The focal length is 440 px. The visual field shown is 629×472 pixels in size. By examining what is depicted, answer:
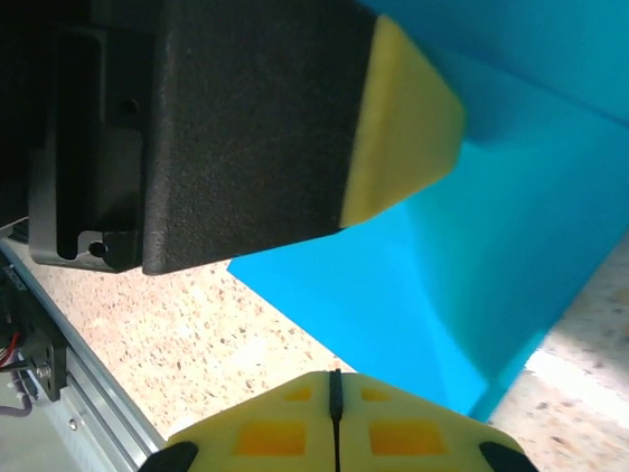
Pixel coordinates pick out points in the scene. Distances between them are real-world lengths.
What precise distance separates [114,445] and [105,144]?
1.037 ft

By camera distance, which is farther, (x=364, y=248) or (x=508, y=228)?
(x=364, y=248)

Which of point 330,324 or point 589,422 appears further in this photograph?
point 330,324

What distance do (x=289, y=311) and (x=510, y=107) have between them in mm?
106

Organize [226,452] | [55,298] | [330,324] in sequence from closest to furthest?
[226,452] → [330,324] → [55,298]

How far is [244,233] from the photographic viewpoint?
75mm

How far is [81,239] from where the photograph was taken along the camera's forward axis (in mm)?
80

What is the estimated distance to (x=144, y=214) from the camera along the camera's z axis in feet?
0.24

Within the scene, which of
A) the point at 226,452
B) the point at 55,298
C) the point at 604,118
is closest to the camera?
the point at 226,452

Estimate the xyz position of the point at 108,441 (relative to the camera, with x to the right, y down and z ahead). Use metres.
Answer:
(-0.153, 0.152, 0.329)

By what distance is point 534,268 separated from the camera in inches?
4.16

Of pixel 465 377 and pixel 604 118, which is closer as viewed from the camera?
pixel 604 118

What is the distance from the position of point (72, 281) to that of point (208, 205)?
298 mm

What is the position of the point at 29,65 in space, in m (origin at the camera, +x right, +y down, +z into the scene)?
(-0.044, -0.027, 0.069)

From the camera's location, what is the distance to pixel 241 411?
2.87 inches

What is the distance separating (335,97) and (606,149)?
0.06 m

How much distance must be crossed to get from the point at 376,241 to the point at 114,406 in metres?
0.27

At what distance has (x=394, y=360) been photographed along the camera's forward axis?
0.14 m

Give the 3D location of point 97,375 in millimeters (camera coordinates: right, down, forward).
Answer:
(-157, 101, 322)

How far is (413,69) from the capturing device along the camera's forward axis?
2.96 inches

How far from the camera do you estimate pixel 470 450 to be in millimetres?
59

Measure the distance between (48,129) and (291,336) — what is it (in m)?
0.12

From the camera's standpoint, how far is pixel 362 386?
0.08 meters
